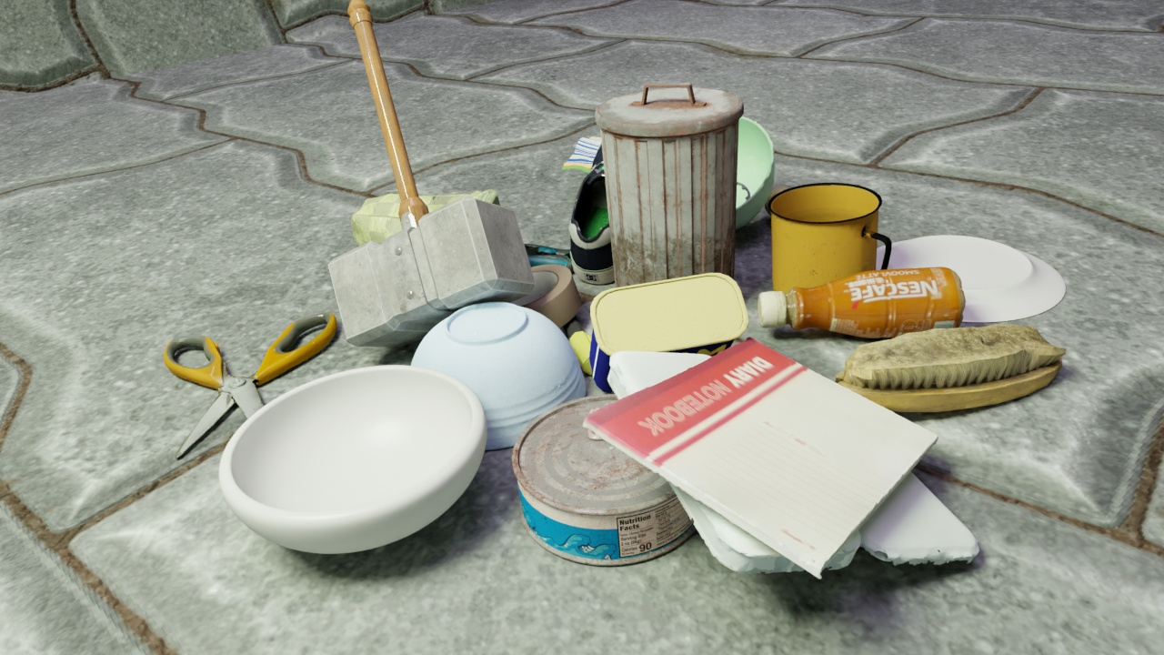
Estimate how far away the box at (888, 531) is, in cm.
54.1
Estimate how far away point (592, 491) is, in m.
0.545
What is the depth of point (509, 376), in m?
0.647
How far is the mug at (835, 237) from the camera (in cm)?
78.5
